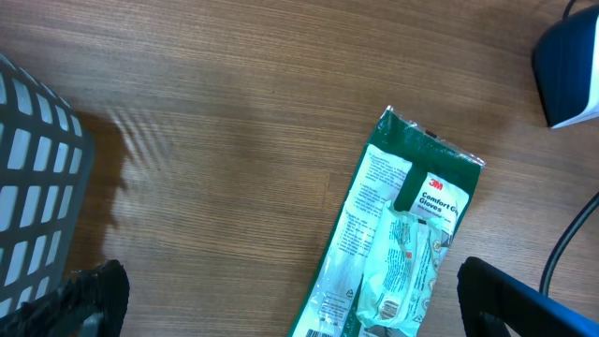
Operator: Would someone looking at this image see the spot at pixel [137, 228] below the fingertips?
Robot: No.
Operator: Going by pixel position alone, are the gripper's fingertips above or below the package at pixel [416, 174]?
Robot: Below.
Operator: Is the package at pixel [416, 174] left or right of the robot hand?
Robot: right
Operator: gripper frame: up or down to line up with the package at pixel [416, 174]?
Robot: Down.
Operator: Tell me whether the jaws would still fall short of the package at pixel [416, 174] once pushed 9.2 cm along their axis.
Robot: Yes.
